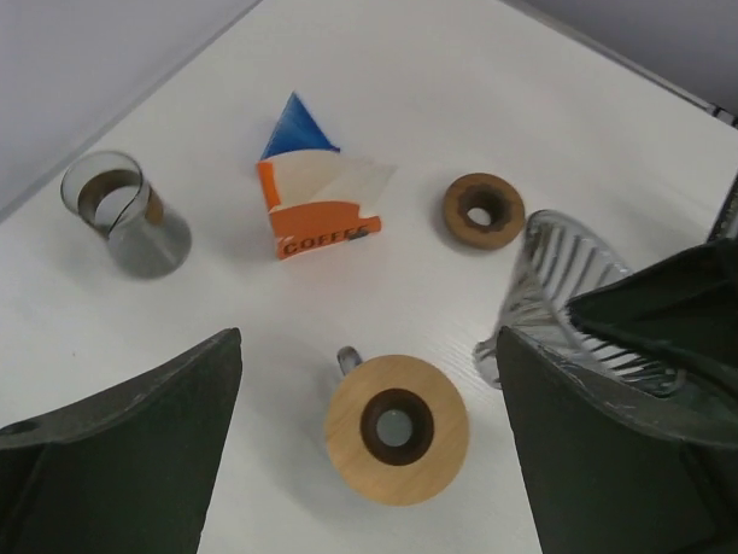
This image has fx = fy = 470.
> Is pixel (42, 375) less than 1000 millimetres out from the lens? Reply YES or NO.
YES.
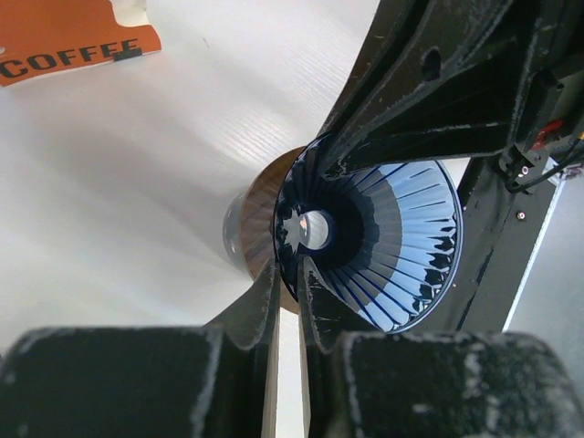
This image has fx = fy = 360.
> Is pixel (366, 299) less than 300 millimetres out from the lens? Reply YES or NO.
YES.
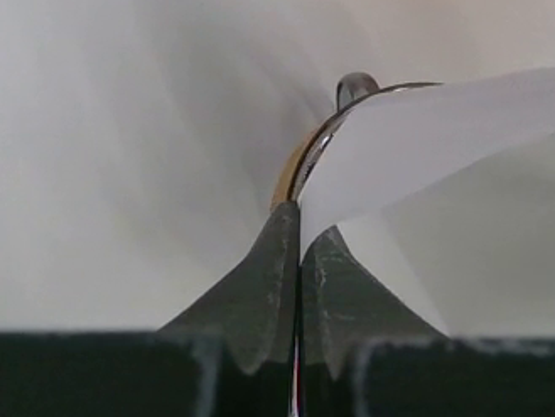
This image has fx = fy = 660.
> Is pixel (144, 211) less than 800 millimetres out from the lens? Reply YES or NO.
YES.
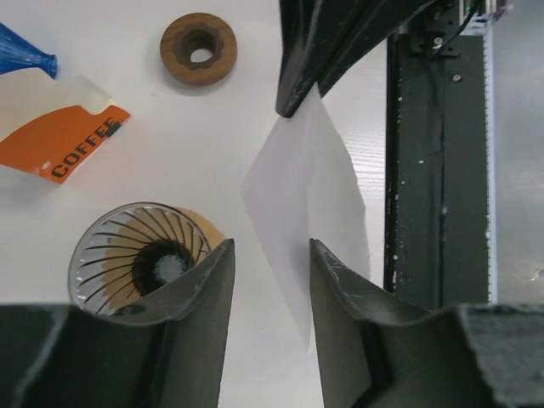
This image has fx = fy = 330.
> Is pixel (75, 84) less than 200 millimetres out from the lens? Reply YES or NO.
NO.
